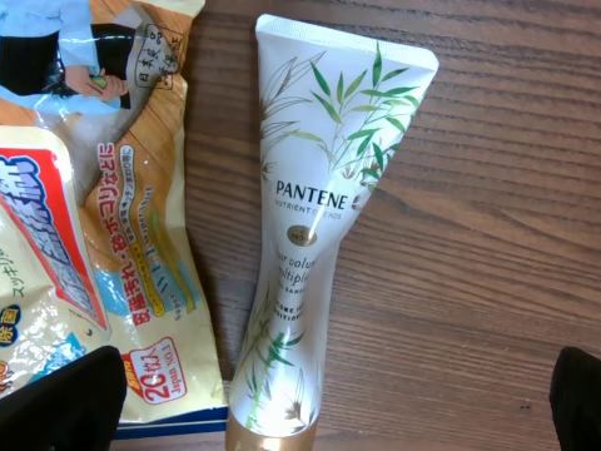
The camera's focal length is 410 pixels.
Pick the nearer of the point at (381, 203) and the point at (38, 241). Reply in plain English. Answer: It's the point at (38, 241).
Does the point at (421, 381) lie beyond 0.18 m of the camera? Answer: yes
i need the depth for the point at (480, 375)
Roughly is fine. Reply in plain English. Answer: That's 0.25 m.
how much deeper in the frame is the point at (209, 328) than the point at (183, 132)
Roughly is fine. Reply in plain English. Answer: About 0.03 m.
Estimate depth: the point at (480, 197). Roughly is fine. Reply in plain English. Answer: I'd estimate 0.21 m.
